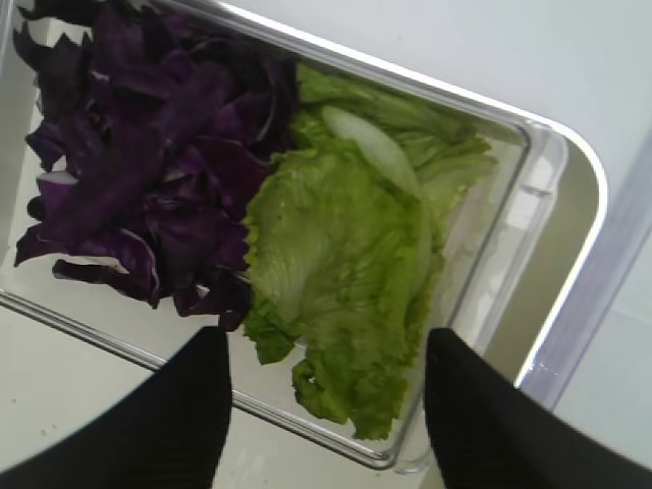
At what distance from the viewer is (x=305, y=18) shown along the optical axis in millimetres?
204

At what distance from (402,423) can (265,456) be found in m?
0.098

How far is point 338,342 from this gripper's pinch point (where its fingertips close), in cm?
7.1

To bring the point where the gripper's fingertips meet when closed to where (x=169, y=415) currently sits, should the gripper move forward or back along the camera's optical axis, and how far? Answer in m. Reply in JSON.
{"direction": "back", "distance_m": 0.039}

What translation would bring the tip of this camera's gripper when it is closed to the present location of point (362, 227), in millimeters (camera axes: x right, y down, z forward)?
(13, -34, 64)

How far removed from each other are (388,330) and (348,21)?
0.123 metres

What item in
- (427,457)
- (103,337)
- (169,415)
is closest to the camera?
(169,415)

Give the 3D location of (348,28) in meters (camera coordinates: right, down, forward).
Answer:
(0.008, -0.082, 0.203)

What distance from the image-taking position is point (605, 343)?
21.2cm

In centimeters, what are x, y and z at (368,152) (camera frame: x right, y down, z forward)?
(1.4, -2.8, 18.1)

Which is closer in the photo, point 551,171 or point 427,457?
point 551,171

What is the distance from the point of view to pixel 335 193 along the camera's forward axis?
0.185 metres

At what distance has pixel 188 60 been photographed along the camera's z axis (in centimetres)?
18.5

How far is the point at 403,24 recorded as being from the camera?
0.654 feet

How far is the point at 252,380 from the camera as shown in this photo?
0.799 ft

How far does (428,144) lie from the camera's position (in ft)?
0.605

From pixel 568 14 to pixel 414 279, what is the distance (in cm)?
11.6

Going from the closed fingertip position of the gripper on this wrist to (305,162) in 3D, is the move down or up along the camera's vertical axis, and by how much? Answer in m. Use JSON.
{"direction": "up", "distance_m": 0.058}

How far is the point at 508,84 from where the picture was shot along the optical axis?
0.198 meters

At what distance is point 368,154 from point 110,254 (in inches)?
5.22

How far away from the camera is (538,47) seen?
0.193m

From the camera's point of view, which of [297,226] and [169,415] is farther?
[297,226]

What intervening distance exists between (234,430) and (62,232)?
0.125 meters

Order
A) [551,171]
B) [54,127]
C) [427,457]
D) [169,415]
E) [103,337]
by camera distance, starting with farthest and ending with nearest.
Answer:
[103,337] → [54,127] → [427,457] → [551,171] → [169,415]

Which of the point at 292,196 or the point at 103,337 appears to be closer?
the point at 292,196

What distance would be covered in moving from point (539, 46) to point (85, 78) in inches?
6.99

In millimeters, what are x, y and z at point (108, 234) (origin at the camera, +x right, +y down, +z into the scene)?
(-98, 3, 223)
